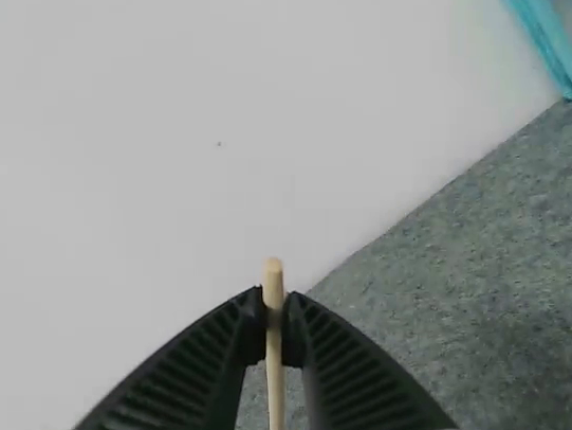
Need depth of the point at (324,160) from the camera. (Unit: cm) about 35.8 centimetres
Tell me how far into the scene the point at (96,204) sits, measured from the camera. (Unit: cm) about 34.2 centimetres
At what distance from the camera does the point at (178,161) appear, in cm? about 33.8 centimetres
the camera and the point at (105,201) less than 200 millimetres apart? no
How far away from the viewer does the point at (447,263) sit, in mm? about 291 millimetres
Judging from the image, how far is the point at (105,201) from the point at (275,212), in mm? about 122 millimetres
